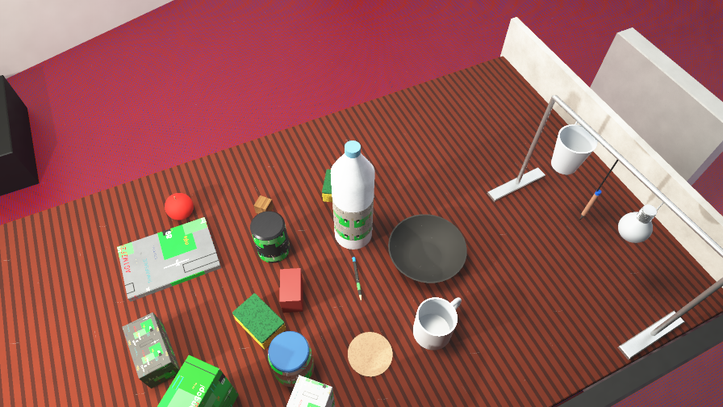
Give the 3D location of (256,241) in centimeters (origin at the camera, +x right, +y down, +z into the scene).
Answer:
(-22.6, 8.2, 110.3)

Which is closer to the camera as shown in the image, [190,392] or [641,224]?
[190,392]

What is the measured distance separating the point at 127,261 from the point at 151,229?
0.319 feet

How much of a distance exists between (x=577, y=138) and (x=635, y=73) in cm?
122.6

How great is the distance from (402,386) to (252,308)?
34.1 cm

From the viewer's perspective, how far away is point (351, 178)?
985 millimetres

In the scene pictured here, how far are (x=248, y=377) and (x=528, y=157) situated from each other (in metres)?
0.779

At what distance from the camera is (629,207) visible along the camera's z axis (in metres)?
1.260

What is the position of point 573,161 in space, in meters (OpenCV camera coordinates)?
(0.414, -0.083, 1.007)

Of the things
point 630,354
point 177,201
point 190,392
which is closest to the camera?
point 190,392

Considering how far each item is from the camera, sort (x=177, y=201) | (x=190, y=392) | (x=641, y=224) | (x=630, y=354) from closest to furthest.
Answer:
1. (x=190, y=392)
2. (x=641, y=224)
3. (x=630, y=354)
4. (x=177, y=201)

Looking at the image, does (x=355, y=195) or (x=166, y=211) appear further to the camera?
(x=166, y=211)

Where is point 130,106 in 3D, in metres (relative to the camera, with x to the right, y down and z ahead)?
(-1.176, -0.491, 2.620)

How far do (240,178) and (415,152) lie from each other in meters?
0.457

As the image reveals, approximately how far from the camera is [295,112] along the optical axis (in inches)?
102.62

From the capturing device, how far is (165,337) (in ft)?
3.392

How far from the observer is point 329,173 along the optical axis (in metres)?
1.263

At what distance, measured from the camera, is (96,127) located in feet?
8.327

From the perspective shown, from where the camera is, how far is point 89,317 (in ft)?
3.581

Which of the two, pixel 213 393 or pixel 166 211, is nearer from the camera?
pixel 213 393

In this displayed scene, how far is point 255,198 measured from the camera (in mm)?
1268

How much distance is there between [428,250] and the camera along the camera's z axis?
1184 mm

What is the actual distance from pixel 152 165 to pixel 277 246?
1.547m
